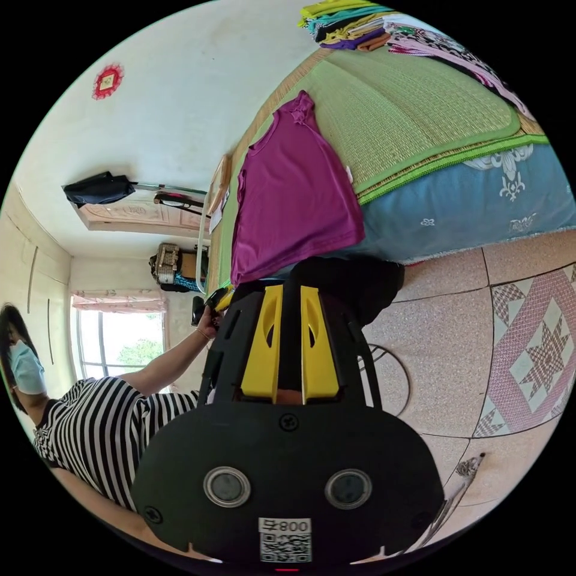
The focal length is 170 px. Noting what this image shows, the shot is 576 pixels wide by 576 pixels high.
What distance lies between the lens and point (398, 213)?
0.213m

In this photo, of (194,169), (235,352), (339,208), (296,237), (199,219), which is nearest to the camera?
(235,352)

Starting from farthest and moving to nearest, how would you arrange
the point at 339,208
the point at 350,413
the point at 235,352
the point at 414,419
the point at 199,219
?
the point at 199,219 > the point at 414,419 > the point at 339,208 > the point at 235,352 > the point at 350,413

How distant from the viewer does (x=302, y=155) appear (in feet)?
1.141

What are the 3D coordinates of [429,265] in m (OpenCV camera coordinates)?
(0.610, -0.115, 0.582)

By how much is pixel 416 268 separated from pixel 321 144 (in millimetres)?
650

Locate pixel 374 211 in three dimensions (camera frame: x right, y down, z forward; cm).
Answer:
(13.2, -12.7, 22.8)

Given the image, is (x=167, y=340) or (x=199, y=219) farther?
(x=167, y=340)

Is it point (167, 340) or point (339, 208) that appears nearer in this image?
point (339, 208)

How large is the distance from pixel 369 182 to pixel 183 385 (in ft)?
13.881

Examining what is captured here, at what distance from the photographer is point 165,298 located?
288.4 centimetres

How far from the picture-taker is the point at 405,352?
2.153ft

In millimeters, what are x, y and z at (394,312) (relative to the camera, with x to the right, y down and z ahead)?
(503, 102, 717)

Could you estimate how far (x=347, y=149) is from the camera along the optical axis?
24.3cm

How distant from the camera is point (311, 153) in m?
0.319

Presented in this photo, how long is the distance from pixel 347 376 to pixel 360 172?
0.296 metres

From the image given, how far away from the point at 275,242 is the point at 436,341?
76.8 cm

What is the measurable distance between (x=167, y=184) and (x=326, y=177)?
5.826 ft

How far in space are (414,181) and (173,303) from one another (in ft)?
12.759

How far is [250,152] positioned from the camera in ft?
2.148

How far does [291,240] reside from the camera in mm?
366

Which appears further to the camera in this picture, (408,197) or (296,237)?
(296,237)

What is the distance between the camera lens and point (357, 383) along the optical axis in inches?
2.36
